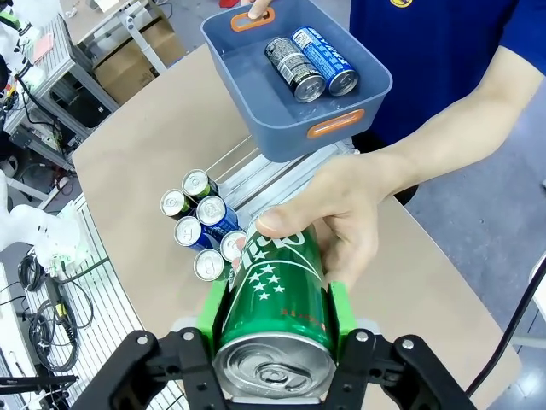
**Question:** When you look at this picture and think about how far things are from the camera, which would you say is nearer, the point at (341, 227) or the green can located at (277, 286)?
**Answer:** The green can located at (277, 286).

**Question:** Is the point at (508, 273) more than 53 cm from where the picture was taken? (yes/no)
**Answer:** Yes.

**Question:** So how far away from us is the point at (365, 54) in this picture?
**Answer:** About 38.0 cm.

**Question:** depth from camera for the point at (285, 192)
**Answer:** About 63.7 cm.

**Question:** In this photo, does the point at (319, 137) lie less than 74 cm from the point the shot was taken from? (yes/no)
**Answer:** Yes.

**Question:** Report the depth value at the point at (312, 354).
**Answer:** About 10.1 cm.

